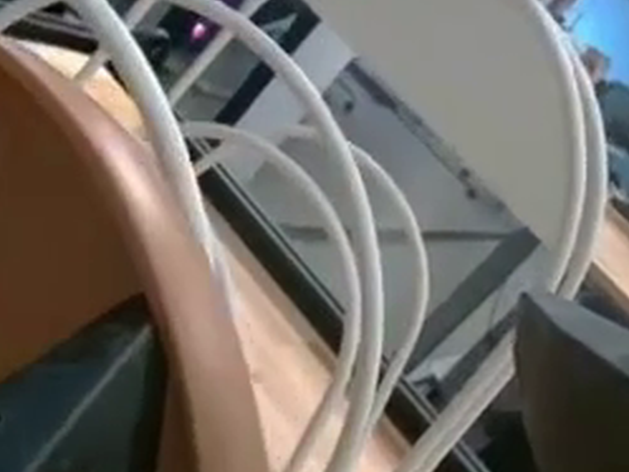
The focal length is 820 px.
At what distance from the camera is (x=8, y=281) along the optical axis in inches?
5.30

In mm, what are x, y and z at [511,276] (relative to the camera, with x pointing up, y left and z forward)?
(-102, -509, 2157)

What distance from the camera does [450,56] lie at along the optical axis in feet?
1.004

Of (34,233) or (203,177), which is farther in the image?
(203,177)

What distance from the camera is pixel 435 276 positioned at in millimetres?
3588

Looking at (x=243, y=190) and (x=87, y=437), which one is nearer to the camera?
(x=87, y=437)

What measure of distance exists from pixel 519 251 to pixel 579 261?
1.915 metres

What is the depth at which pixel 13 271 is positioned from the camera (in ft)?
0.439

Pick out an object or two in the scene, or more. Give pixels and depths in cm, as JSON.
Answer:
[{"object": "off-white plate", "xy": [455, 66], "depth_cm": 30.6}]

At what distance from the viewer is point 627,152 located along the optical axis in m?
2.773

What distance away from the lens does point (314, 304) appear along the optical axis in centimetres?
54.5

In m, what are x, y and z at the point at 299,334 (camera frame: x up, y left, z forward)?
(-0.061, 0.010, 0.524)

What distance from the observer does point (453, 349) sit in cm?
232.9

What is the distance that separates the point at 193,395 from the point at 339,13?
260mm

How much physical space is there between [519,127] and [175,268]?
0.718 ft

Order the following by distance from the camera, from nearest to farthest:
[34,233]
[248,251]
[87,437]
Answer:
1. [87,437]
2. [34,233]
3. [248,251]

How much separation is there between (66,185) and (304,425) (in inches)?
13.43

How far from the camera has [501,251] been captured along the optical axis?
216.8 centimetres
